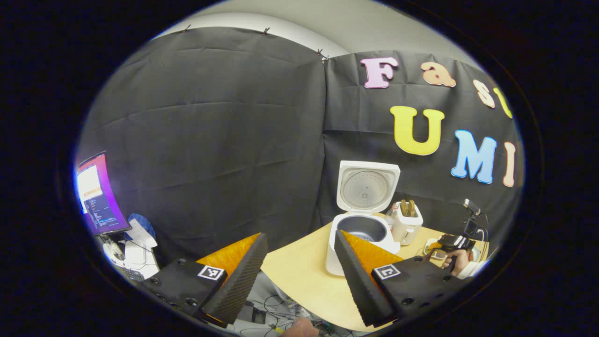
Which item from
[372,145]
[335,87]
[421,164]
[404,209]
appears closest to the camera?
[404,209]

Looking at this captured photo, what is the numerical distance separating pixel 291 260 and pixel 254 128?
2.530ft

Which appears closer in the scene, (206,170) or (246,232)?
(206,170)

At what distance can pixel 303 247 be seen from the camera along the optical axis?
0.609 m

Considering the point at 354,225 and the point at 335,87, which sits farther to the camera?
the point at 335,87

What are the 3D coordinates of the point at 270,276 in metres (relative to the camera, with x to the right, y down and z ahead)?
(-0.114, 0.466, 0.426)

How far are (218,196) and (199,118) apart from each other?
459mm

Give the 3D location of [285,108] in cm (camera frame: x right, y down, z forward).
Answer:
(-9.4, -45.4, 88.6)

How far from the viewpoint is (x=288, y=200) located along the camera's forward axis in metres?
1.028

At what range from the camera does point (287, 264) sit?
0.502 meters

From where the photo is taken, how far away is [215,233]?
684 millimetres

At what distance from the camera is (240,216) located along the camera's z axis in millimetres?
790

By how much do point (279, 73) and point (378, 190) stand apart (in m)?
0.982

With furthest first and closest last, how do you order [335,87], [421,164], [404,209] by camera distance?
[335,87] → [421,164] → [404,209]

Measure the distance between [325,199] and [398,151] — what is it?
0.741 meters

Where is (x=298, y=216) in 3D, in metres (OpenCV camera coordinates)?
(-0.011, 0.408, 1.121)

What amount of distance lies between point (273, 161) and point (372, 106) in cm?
79.9

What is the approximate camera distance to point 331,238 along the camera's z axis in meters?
0.464

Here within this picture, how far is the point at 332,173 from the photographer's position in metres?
1.167

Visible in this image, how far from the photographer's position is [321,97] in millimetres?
1090

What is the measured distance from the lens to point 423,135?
64.2cm

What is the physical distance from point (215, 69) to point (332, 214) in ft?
4.778

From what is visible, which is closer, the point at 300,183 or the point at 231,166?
the point at 231,166
